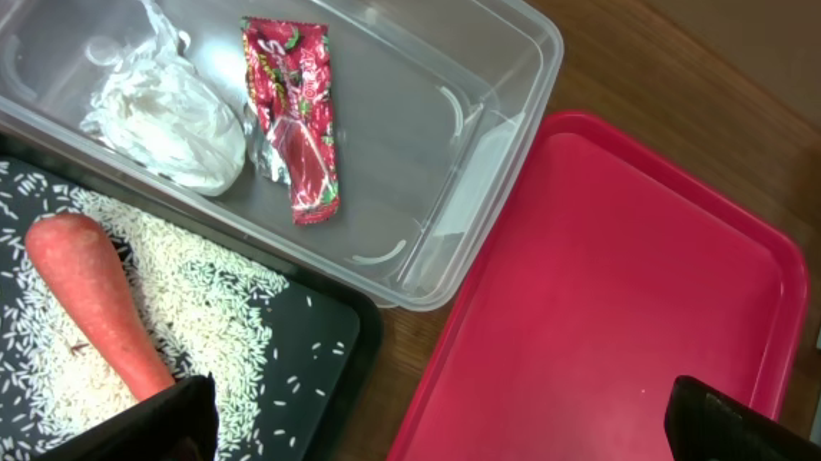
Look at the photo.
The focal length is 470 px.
Query: If the arm must approach the crumpled white tissue from the side without crossing over the red snack wrapper in the image, should it come from the right or left?
Result: Left.
Query: To put the crumpled white tissue dead centre, is aiming the camera a bit more to the left the correct fix?
Result: Yes.
